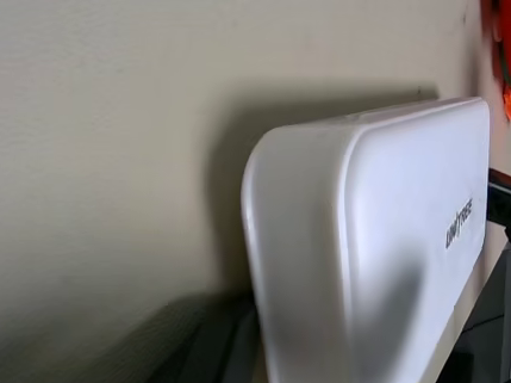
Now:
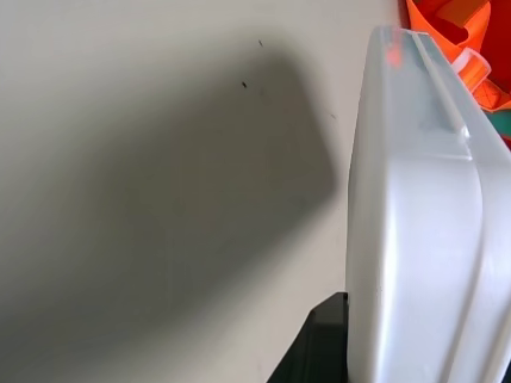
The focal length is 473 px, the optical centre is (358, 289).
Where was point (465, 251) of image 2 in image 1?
moved
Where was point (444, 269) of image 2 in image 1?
moved
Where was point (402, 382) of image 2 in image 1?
moved
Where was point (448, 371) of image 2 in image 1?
moved
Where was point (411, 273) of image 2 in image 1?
moved
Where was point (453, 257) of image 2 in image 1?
moved
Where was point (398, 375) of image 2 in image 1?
moved
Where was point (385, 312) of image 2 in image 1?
moved
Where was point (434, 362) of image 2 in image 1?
moved
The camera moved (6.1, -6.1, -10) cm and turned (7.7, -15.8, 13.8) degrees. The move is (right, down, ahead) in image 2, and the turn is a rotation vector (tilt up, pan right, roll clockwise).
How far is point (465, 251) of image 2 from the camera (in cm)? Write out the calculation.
Match in image 1: it moved, so can't triangulate
Estimated depth ≈ 6.6 cm
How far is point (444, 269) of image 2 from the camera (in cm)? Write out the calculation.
Match in image 1: it moved, so can't triangulate
Estimated depth ≈ 6.7 cm
